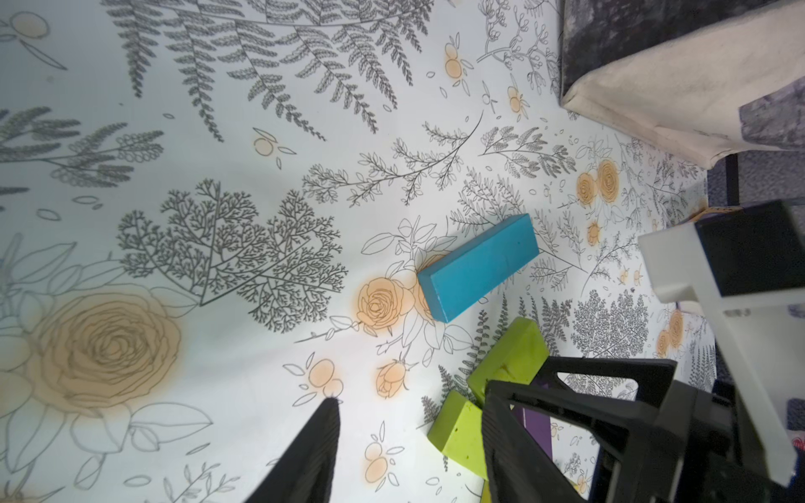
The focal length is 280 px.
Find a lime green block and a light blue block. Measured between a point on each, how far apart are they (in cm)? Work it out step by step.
Lime green block: pixel (512, 362), depth ≈ 18.2 cm
Light blue block: pixel (487, 259), depth ≈ 17.2 cm
Offset across the image ≈ 6.5 cm
Depth offset = 18.2 - 17.2 = 1.0 cm
Straight-line distance = sqrt(offset across the image^2 + depth offset^2) = sqrt(6.5^2 + 1.0^2) = 6.6 cm
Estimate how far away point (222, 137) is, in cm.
11.8
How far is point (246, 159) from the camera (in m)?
0.122
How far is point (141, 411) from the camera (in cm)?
10.5
